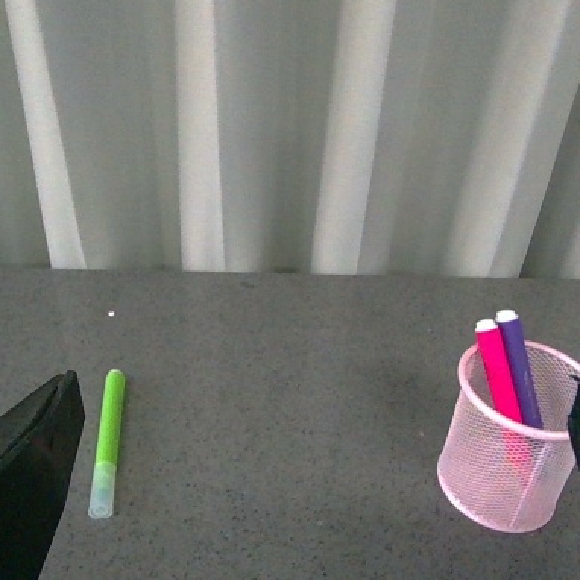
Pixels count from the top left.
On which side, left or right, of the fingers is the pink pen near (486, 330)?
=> Right
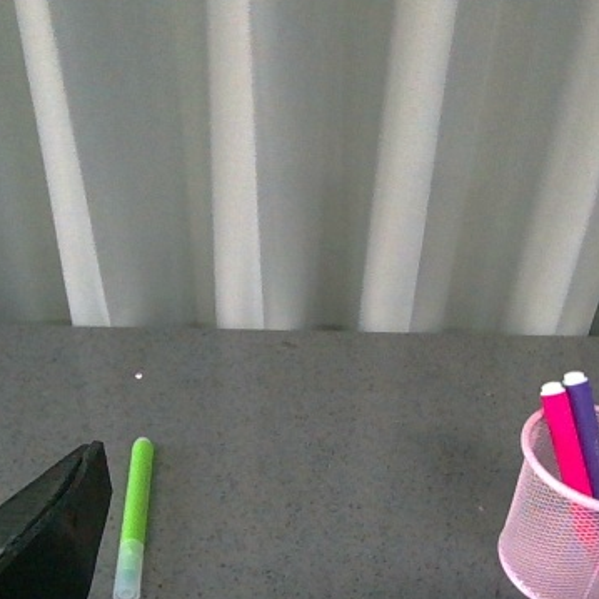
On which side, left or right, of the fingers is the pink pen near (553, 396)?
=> Right
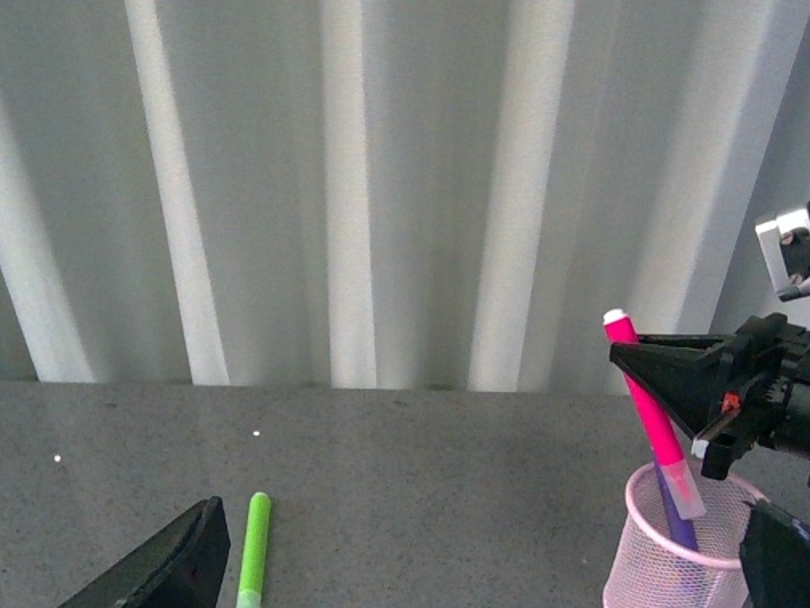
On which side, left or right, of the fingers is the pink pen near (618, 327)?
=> Right
